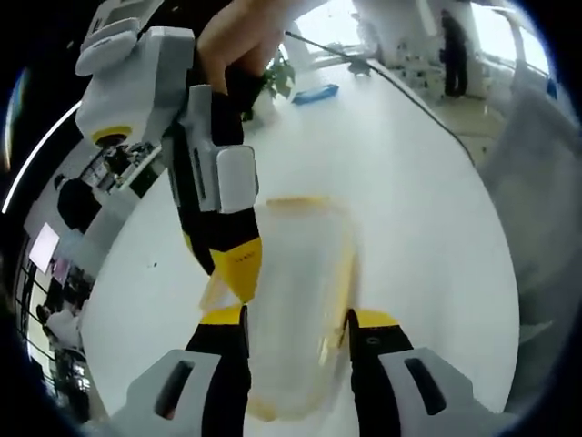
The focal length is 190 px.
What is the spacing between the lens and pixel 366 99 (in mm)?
477

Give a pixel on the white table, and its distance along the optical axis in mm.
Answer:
(409, 199), 215 mm

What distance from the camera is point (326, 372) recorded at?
0.433 ft

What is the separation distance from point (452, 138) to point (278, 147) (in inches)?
15.06

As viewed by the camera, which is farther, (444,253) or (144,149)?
(144,149)

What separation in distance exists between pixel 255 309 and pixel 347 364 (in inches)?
4.56

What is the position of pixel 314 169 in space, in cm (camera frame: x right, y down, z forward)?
(3.0, -8.6, 32.3)

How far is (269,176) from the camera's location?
14.20 inches

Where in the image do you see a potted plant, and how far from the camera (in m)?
[277, 76], 0.557 m

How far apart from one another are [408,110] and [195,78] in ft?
1.585

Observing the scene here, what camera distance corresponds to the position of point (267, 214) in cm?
29.3

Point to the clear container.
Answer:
[296,299]

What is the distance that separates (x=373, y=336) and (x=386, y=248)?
0.457 ft

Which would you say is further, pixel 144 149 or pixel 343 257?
pixel 144 149

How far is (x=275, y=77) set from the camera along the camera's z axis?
21.82 inches

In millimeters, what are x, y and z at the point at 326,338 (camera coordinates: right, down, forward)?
(28, 109, 154)

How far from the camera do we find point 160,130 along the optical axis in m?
0.083

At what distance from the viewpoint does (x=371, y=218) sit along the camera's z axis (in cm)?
22.1

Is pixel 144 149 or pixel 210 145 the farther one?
pixel 144 149

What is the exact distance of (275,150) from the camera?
16.78 inches

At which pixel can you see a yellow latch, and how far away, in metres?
[296,199], 0.287 metres
